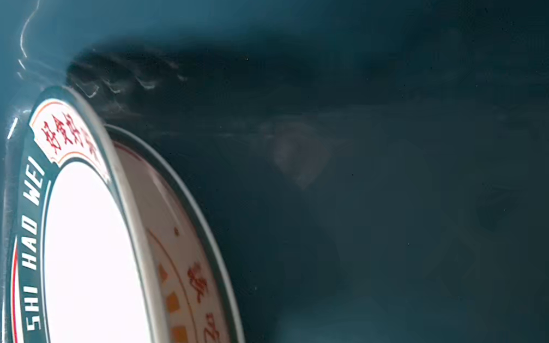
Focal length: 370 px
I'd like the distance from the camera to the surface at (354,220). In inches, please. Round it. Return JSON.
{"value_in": 4}
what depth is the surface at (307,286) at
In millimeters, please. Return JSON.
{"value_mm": 119}
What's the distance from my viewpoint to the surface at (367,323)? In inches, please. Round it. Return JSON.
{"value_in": 4}
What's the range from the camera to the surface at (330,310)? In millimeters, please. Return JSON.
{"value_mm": 115}
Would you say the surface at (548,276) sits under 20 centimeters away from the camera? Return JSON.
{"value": true}
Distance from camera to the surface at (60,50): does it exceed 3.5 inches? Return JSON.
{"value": true}
